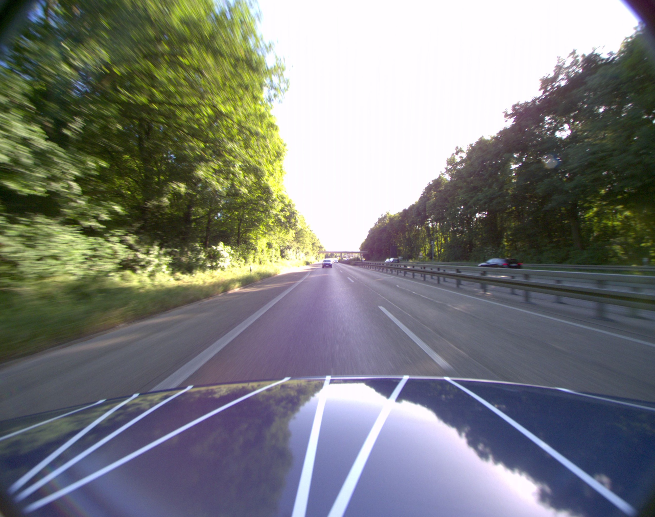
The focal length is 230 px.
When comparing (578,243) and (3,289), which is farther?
(578,243)

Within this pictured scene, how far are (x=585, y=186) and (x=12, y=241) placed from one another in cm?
3079

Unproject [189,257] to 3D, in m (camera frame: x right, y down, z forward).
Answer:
(-9.50, -0.27, 15.69)

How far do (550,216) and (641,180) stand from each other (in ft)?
38.0

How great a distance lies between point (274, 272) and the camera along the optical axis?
2335 centimetres

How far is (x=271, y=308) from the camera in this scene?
26.3 ft

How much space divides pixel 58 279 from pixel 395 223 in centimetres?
7346

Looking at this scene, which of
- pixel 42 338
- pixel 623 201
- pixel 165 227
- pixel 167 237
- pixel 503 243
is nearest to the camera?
pixel 42 338

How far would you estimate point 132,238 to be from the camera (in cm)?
1204

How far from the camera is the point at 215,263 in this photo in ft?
60.9

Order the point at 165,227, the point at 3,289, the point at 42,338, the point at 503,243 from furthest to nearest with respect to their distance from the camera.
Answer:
the point at 503,243 > the point at 165,227 > the point at 3,289 > the point at 42,338

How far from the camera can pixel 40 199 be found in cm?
793

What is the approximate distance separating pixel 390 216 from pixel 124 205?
7171 centimetres

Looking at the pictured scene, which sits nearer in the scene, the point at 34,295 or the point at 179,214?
the point at 34,295

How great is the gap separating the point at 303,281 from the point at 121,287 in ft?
35.2

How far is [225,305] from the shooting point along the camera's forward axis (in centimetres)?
879

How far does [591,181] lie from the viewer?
56.2ft

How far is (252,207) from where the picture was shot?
19271mm

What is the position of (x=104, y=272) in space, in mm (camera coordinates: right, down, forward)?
(-9617, 474, 9873)

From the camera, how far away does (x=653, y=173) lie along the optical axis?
14611 mm

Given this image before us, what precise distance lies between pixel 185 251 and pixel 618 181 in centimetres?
3076

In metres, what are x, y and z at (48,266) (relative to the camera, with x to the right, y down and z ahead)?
(-8.60, 0.17, 7.07)

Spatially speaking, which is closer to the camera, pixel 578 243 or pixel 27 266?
pixel 27 266
